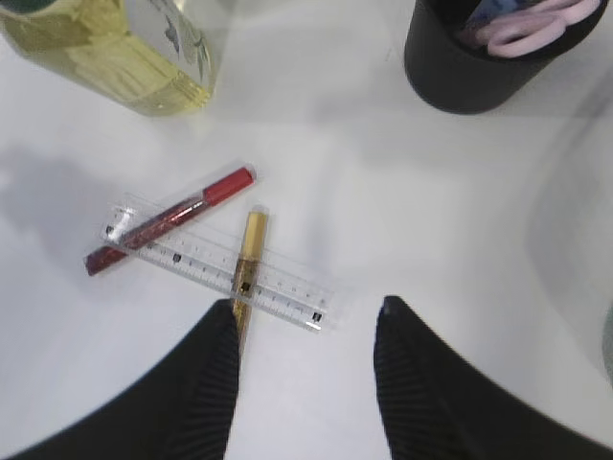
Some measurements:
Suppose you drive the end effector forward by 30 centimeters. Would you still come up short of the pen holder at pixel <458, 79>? no
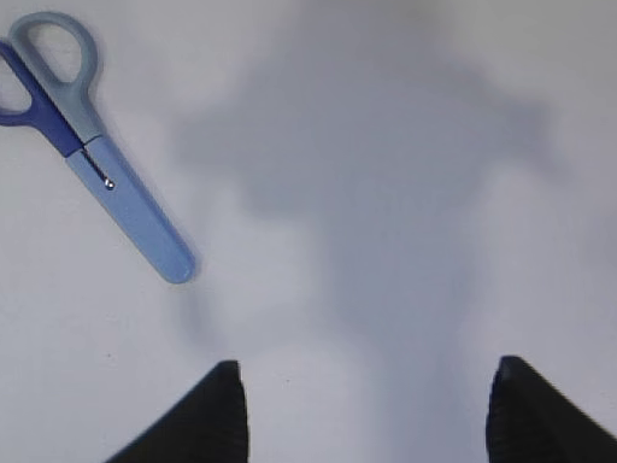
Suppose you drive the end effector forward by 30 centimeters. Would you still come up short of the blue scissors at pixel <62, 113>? no
